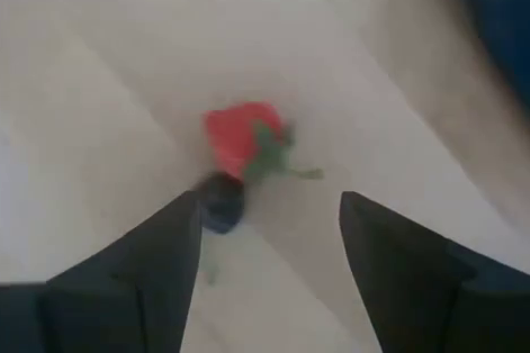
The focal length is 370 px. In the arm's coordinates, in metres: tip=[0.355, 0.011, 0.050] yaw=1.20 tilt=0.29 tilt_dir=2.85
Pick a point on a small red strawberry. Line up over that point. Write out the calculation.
Small red strawberry: pixel (244, 137)
Going straight down, the gripper lands at: (268, 181)
Gap right in the picture ~ -0.011 m
Gap up in the picture ~ 0.022 m
Picture right, in the arm's axes = (cos(yaw), sin(yaw)) = (cos(1.20), sin(1.20)) = (0.362, 0.932)
Picture up, in the arm's axes = (-sin(yaw), cos(yaw)) = (-0.932, 0.362)
Move = gap right * picture right + gap up * picture up = -0.011 * (0.362, 0.932) + 0.022 * (-0.932, 0.362) = (-0.024, -0.002) m
Goal = tip + move = (0.355, 0.011) + (-0.024, -0.002) = (0.331, 0.009) m
Length of the move = sqrt((-0.024)**2 + (-0.002)**2) = 0.024 m
Lined up before moving (within 0.02 m)? 0.024 >= 0.02, so no
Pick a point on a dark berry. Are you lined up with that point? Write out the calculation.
Dark berry: pixel (221, 202)
Going straight down, the gripper lands at: (268, 181)
Gap right in the picture ~ -0.021 m
Gap up in the picture ~ -0.005 m
Picture right, in the arm's axes = (cos(yaw), sin(yaw)) = (cos(1.20), sin(1.20)) = (0.362, 0.932)
Picture up, in the arm's axes = (-sin(yaw), cos(yaw)) = (-0.932, 0.362)
Move = gap right * picture right + gap up * picture up = -0.021 * (0.362, 0.932) + (-0.005) * (-0.932, 0.362) = (-0.003, -0.021) m
Goal = tip + move = (0.355, 0.011) + (-0.003, -0.021) = (0.352, -0.010) m
Length of the move = sqrt((-0.003)**2 + (-0.021)**2) = 0.021 m
Lined up (within 0.02 m)? 0.021 >= 0.02, so no
